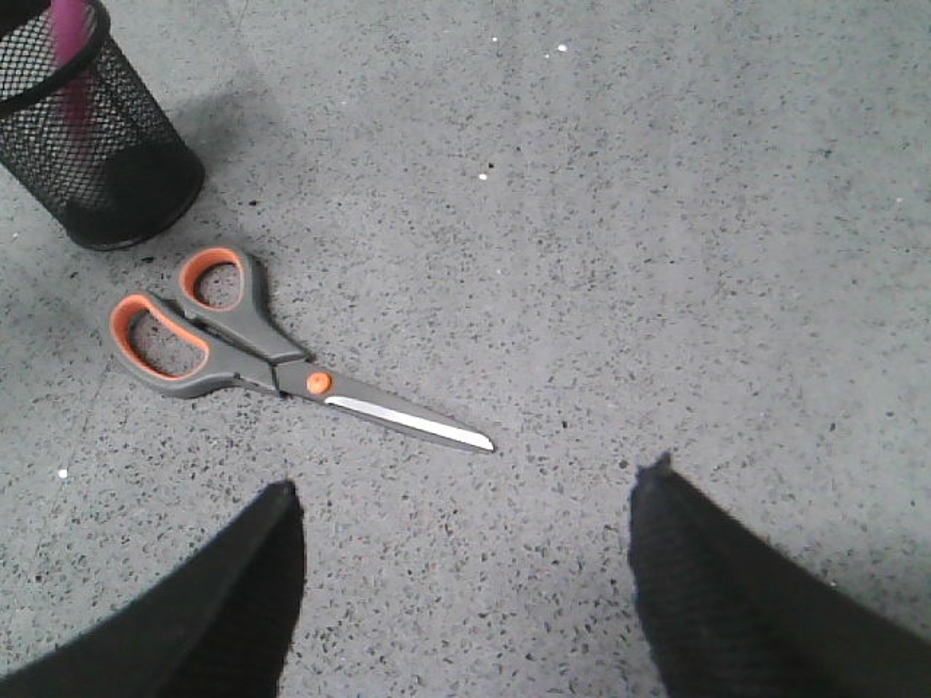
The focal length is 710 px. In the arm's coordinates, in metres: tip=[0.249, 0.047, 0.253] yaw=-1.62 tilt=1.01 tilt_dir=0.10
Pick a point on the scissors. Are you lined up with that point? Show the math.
Scissors: pixel (248, 352)
Going straight down, the gripper lands at: (579, 682)
Offset right in the image ≈ -0.129 m
Offset up in the image ≈ 0.138 m
Image right, in the arm's axes = (cos(yaw), sin(yaw)) = (cos(-1.62), sin(-1.62)) = (-0.049, -0.999)
Image up, in the arm's axes = (-sin(yaw), cos(yaw)) = (0.999, -0.049)
Move = offset right × image right + offset up × image up = -0.129 × (-0.049, -0.999) + 0.138 × (0.999, -0.049) = (0.144, 0.122) m
Goal = tip + move = (0.249, 0.047) + (0.144, 0.122) = (0.393, 0.169) m
Distance to move = √(0.144² + 0.122²) = 0.189 m
Lined up (within 0.02 m)? 0.189 ≥ 0.02, so no
